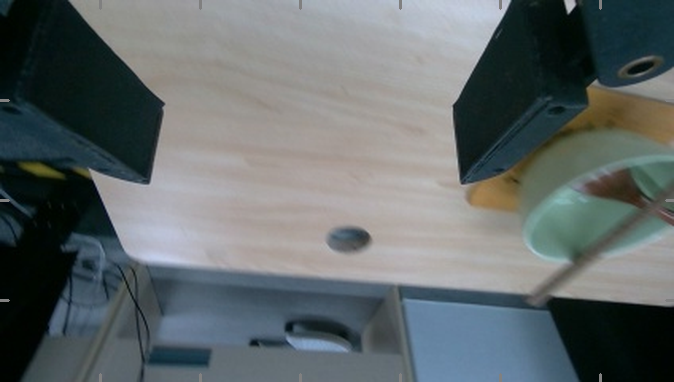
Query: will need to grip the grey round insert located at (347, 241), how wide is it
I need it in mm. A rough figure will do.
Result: ~50 millimetres
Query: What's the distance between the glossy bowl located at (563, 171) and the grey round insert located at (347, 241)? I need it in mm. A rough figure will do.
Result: ~223 millimetres
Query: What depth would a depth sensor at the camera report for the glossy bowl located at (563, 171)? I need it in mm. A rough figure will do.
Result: ~244 millimetres
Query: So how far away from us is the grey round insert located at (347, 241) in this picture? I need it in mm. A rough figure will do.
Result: ~392 millimetres
